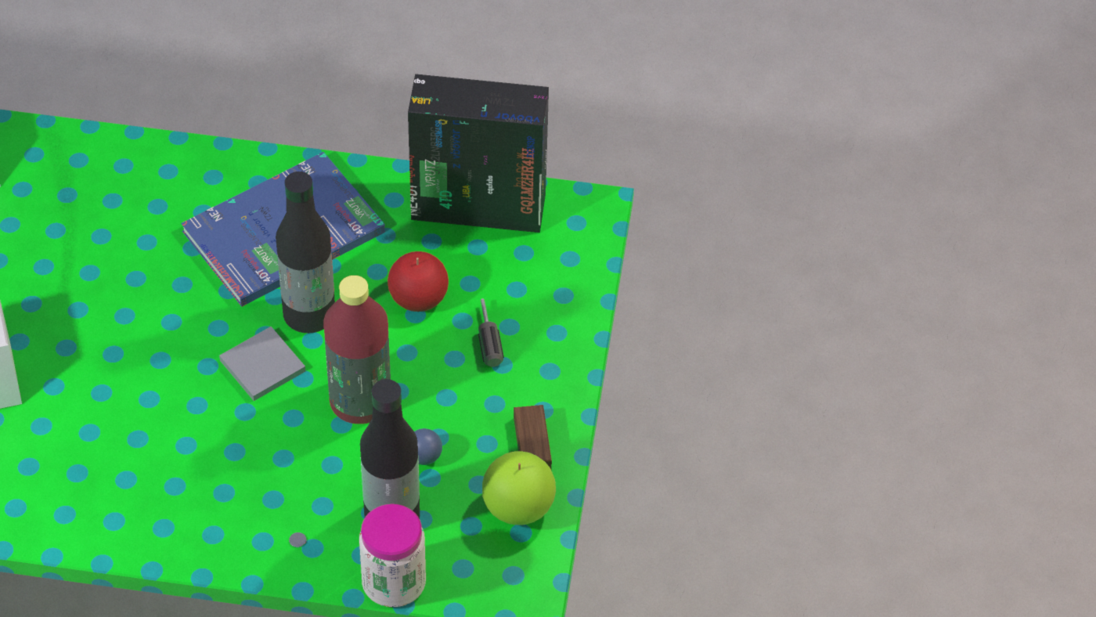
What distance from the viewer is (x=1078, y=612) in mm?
3705

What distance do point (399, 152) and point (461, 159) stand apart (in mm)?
1112

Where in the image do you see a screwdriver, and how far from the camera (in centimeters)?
(490, 340), 304.3 centimeters

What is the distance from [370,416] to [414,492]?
0.157 meters

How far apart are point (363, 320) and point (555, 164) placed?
4.371 feet

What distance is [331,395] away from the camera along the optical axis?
2.984 meters

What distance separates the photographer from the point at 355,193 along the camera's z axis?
3178mm

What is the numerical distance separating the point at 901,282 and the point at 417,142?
3.938 feet

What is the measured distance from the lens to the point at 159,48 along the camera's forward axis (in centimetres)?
429.8

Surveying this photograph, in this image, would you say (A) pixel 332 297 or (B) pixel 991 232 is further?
(B) pixel 991 232

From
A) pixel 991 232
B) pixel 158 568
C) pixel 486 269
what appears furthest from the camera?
pixel 991 232

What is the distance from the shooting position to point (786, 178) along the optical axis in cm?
416.2

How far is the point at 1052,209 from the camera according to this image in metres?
4.136

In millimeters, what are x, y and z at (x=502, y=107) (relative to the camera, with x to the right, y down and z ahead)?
(-50, -224, 3028)

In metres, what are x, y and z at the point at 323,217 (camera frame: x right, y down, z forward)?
(-0.261, -0.106, 3.155)

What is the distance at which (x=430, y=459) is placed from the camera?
9.660ft

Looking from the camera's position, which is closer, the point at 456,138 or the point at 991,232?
the point at 456,138

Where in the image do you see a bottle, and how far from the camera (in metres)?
(389, 452), 2.789 metres

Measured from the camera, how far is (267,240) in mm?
3132
